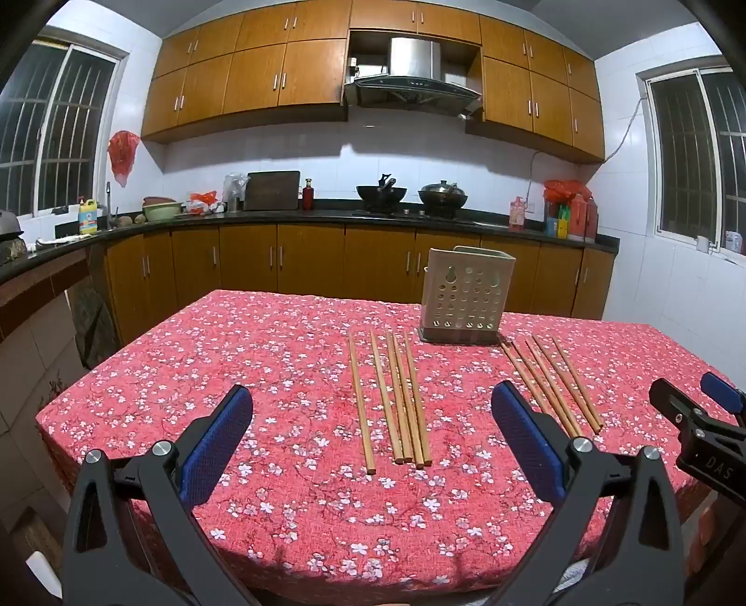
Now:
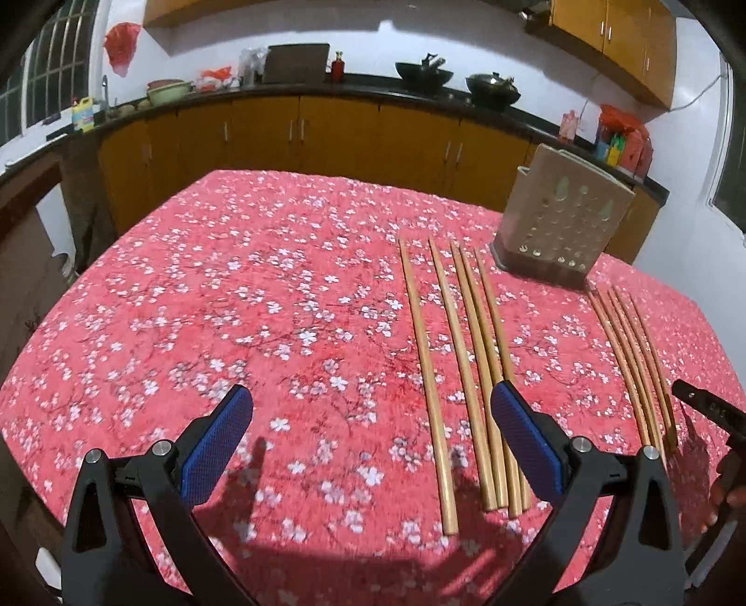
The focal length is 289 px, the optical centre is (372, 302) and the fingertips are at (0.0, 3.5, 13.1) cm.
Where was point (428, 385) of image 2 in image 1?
[359, 402]
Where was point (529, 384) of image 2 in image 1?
[434, 400]
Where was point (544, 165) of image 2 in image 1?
[436, 265]
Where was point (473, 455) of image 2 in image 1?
[387, 433]
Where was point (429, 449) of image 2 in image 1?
[358, 430]
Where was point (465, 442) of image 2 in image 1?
[382, 427]
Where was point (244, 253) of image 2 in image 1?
[246, 343]
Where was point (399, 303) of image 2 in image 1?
[344, 365]
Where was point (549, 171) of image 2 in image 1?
[440, 264]
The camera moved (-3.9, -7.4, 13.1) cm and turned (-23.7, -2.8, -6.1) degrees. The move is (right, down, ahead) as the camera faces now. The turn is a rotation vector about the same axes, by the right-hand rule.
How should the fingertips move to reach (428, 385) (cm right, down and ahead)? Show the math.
In image 1: (359, 402)
Lens distortion: small
Corrected for the turn = (359, 402) rotated by (23.7, 2.8, 6.1) degrees = (370, 278)
Parallax in y = 278 - 385 = -107 px
Pixels from centre = 278 - 302 = -24 px
Depth = (focal length · move down - pixels from centre · move ahead) / parallax = (289 · (-7.4) - (-24) · 13.1) / (-107) = (-2138.6 - (-314.4)) / (-107) = -1824.2 / (-107) = 17.0 cm
Right of the camera ≈ 3.5 cm
Down from the camera ≈ 5.1 cm
Offset = (right, down, depth) - fingertips = (3.5, 5.1, 17.0) - (0.0, 3.5, 13.1) = (3.5, 1.6, 3.9) cm
Between the fingers? no
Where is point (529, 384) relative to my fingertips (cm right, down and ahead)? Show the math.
In image 1: (434, 400)
Lens distortion: large, but it has little effect on this depth
Corrected for the turn = (434, 400) rotated by (23.7, 2.8, 6.1) degrees = (441, 284)
Parallax in y = 284 - 384 = -100 px
Pixels from centre = 284 - 302 = -18 px
Depth = (focal length · move down - pixels from centre · move ahead) / parallax = (289 · (-7.4) - (-18) · 13.1) / (-100) = (-2138.6 - (-235.8)) / (-100) = -1902.8 / (-100) = 19.0 cm
Right of the camera ≈ 12.0 cm
Down from the camera ≈ 6.2 cm
Offset = (right, down, depth) - fingertips = (12.0, 6.2, 19.0) - (0.0, 3.5, 13.1) = (12.0, 2.7, 5.9) cm
Between the fingers? no
